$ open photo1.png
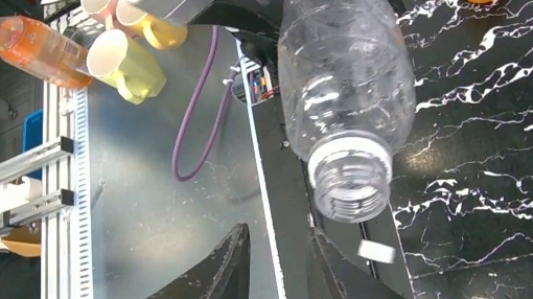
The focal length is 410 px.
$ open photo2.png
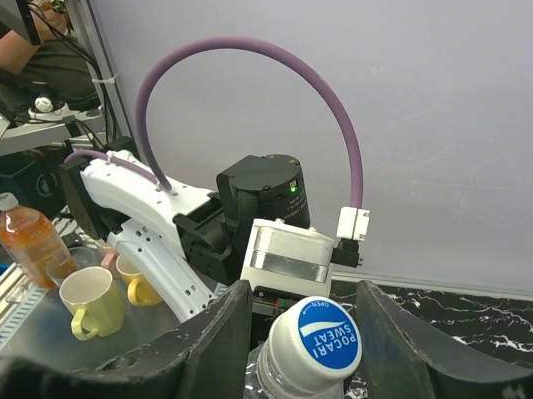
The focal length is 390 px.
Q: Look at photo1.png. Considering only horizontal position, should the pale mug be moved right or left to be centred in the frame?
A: right
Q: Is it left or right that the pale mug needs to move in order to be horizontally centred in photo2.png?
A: right
